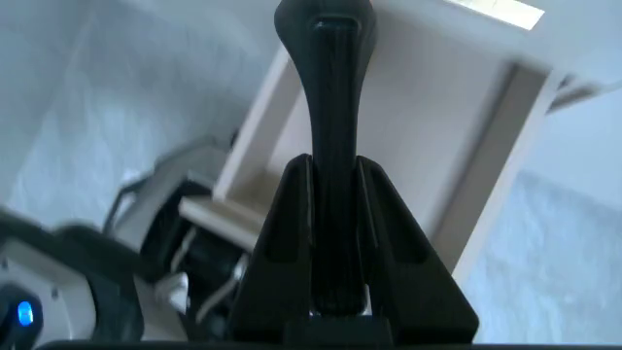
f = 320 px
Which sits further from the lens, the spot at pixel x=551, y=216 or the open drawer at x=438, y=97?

spot at pixel x=551, y=216

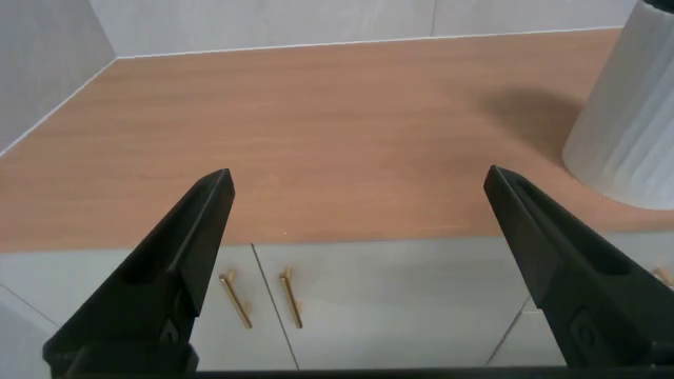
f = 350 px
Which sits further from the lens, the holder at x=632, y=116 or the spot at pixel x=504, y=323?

spot at pixel x=504, y=323

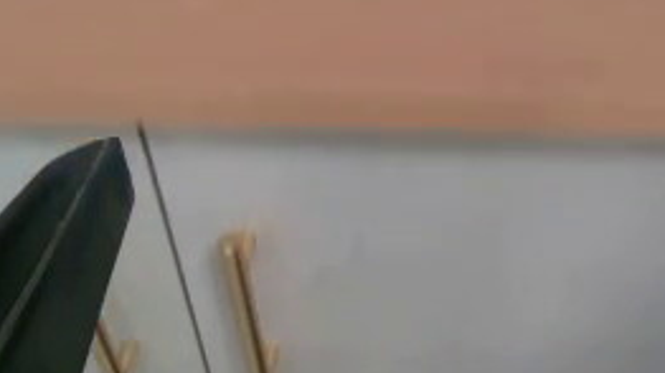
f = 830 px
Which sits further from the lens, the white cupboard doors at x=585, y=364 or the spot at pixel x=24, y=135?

white cupboard doors at x=585, y=364

